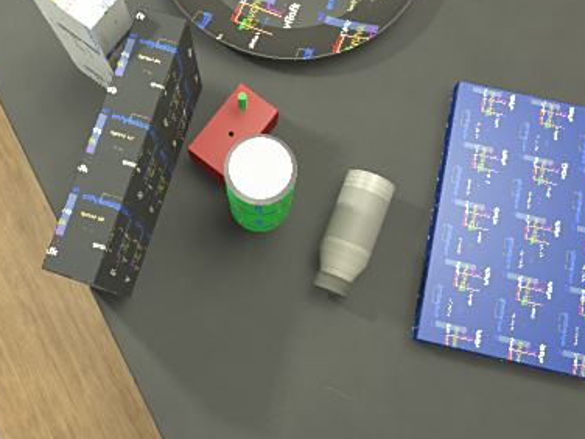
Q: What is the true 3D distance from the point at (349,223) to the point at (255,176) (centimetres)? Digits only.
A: 12
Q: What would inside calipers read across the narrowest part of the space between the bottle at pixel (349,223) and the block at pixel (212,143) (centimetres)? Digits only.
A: 8
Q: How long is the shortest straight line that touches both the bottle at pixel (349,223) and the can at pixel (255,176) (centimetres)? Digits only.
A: 4
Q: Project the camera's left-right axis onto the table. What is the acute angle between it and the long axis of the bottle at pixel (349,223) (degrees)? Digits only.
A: 69
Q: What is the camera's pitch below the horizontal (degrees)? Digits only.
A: 80
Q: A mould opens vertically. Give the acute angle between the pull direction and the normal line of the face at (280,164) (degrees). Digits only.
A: 0
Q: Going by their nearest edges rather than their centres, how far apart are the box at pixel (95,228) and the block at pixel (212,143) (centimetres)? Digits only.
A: 1
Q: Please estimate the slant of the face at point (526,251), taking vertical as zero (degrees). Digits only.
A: 90
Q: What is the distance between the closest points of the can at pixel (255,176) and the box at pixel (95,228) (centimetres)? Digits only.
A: 6
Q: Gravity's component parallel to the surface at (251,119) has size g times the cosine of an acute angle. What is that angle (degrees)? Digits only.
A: 89
